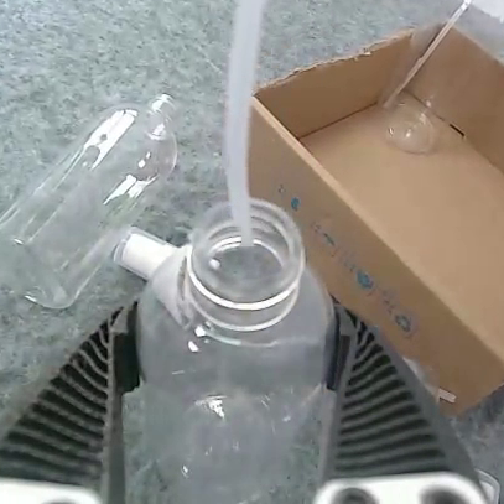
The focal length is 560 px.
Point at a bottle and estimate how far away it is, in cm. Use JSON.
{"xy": [234, 321], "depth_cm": 11.3}
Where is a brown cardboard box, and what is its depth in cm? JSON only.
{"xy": [471, 247], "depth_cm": 29.6}
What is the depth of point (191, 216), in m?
0.27
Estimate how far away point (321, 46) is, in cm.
37.8
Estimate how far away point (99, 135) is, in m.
0.29
